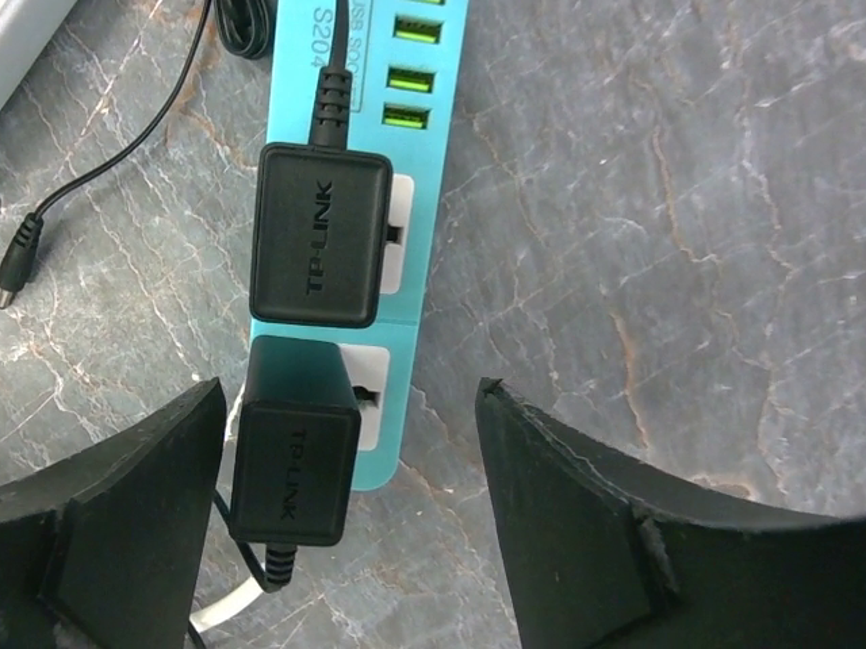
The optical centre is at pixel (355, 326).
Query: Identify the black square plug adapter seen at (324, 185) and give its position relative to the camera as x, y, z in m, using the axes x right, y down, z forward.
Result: [-0.006, -0.027, 0.111]
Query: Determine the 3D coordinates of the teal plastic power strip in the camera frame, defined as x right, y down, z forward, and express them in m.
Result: [0.012, -0.071, 0.151]
